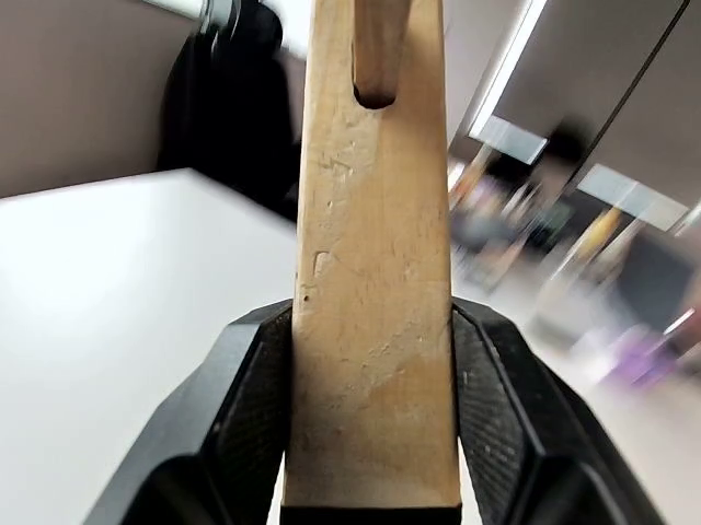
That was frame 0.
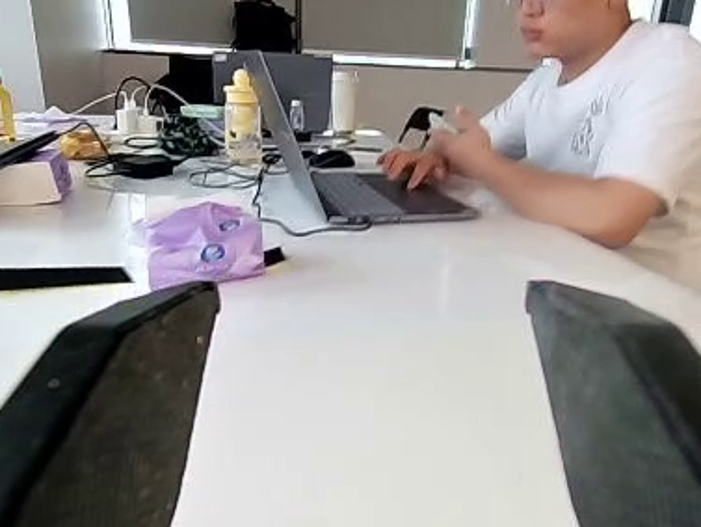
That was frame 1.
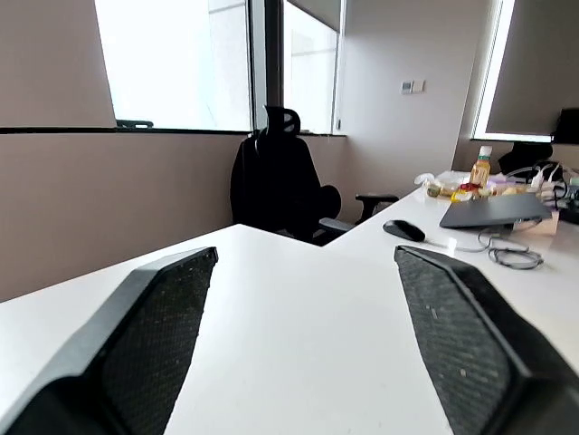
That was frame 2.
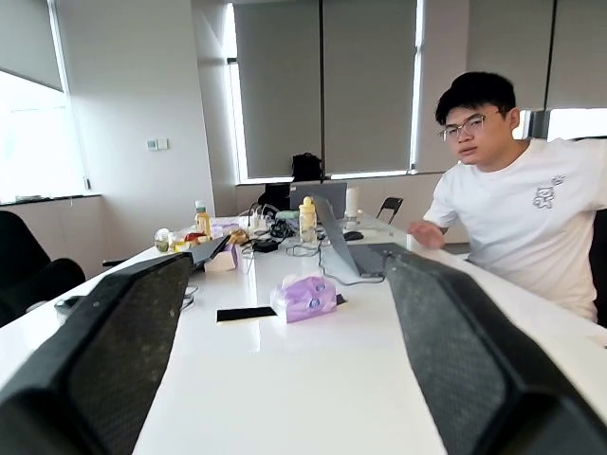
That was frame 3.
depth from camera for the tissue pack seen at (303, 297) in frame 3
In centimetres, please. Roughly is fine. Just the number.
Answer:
57
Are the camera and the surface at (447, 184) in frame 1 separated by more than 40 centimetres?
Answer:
Yes.
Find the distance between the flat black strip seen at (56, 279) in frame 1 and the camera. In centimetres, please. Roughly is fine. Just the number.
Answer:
56
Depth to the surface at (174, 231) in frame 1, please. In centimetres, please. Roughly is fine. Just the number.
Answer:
54
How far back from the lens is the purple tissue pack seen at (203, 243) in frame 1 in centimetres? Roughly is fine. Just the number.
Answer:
54
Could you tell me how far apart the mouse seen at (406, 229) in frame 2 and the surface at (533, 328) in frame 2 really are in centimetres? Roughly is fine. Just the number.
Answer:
63
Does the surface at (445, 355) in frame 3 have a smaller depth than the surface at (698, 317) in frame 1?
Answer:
Yes.
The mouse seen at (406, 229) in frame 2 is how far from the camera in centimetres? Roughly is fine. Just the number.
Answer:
65
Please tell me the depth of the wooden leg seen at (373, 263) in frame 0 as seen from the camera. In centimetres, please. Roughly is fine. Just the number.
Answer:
8
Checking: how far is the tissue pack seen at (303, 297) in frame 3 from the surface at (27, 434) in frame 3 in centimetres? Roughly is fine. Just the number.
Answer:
53
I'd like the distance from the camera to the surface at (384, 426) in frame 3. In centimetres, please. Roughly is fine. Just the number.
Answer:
33
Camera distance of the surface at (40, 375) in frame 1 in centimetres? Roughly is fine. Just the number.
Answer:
7
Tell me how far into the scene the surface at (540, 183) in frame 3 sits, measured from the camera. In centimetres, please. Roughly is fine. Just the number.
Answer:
74
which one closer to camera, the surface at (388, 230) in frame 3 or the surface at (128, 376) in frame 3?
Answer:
surface at (128, 376) in frame 3
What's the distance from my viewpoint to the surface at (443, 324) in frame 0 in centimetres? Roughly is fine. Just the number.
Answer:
8
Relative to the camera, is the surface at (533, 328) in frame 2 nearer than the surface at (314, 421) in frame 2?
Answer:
Yes.
